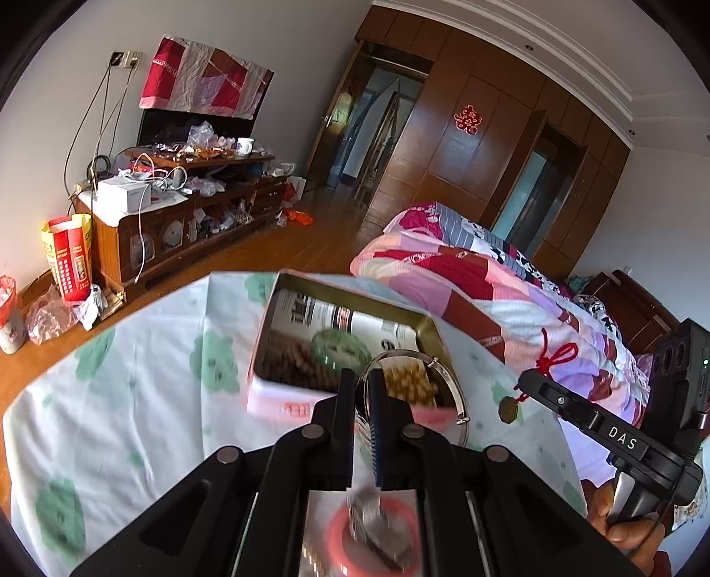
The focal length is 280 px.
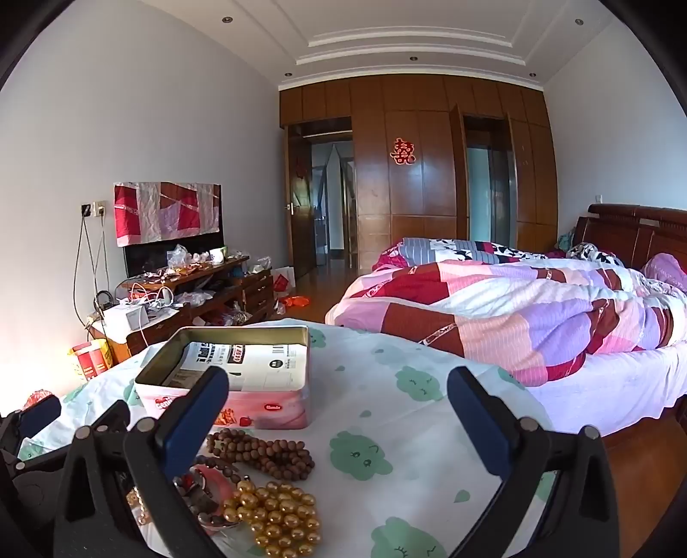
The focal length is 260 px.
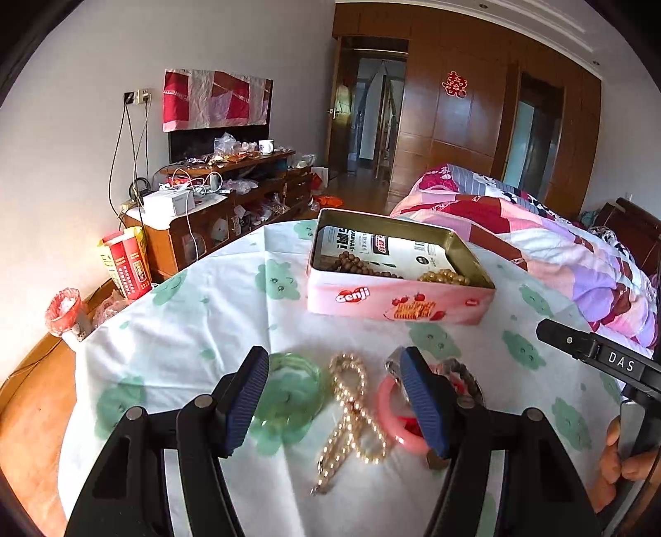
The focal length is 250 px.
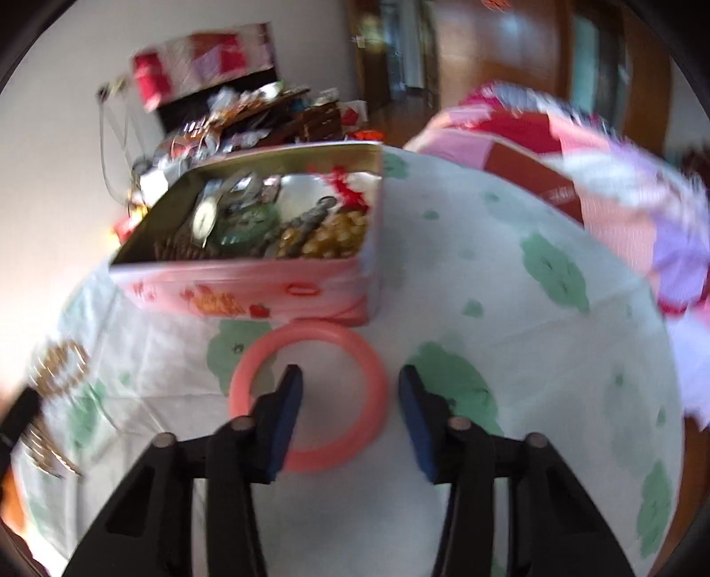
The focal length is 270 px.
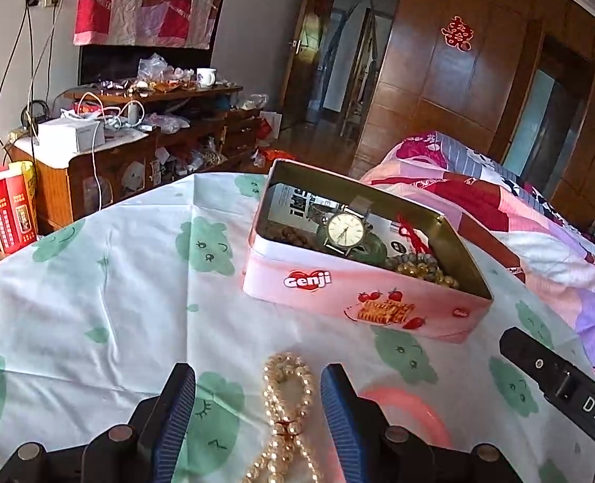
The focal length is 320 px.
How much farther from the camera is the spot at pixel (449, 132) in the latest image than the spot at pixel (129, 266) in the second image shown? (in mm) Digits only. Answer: 1511
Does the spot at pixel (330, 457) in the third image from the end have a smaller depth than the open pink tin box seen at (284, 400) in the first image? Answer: yes
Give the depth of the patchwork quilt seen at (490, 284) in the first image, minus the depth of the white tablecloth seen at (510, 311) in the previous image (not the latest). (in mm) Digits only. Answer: 652
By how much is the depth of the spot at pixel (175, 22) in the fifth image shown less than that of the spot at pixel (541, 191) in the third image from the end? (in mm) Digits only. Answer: 860
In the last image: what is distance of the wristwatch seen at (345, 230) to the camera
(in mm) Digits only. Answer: 259
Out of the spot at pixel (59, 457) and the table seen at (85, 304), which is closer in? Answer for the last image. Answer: spot at pixel (59, 457)
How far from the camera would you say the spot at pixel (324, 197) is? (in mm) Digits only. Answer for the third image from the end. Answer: 2338
